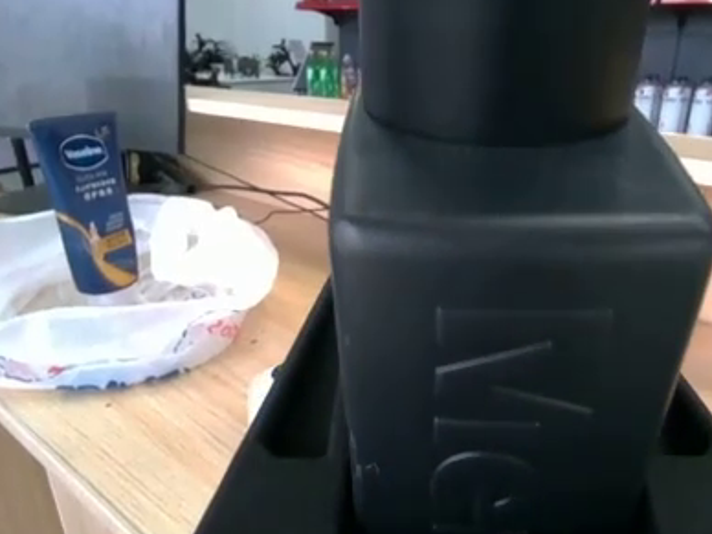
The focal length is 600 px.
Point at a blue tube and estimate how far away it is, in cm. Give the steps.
Pixel: (77, 144)
Edge pixels: (71, 116), (101, 293)
Size in the image = sqrt((101 - 71)**2 + (293 - 116)**2) = 180 px
Actual size ~ 16.3 cm
Distance from the camera = focal length * actual size / size in the image = 600 * 16.3 / 180 = 54.3 cm
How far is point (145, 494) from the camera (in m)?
0.366
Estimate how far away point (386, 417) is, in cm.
6.6
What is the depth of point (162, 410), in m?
0.442
